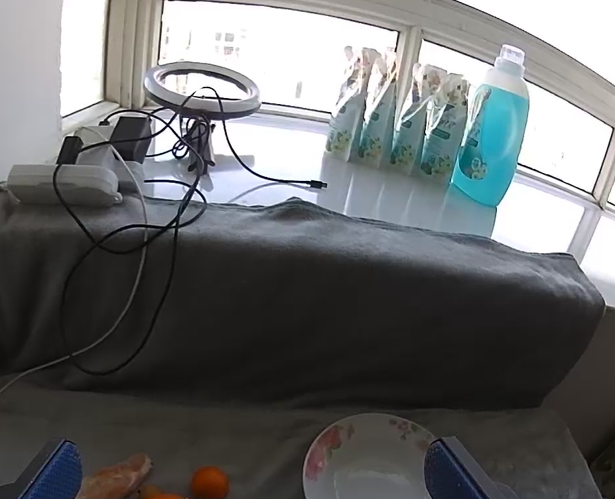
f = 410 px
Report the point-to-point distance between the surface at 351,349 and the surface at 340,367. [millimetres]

30 mm

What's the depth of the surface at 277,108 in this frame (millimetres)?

1076 mm

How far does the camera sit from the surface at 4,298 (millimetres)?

361 mm

